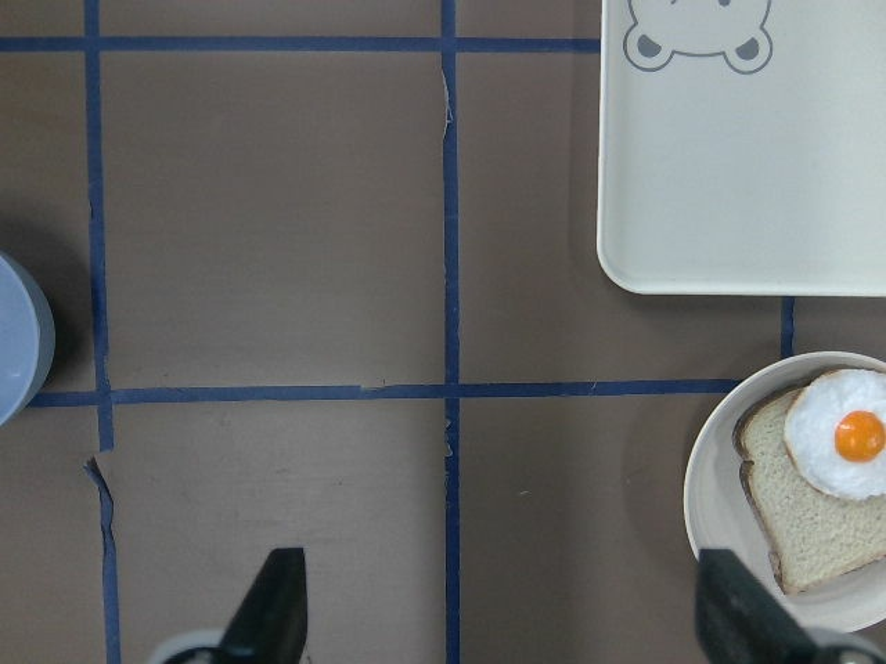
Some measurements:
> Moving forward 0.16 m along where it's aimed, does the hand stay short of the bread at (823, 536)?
Yes.
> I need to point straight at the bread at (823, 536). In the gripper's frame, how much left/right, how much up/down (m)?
Right by 0.248 m, then down by 0.115 m.
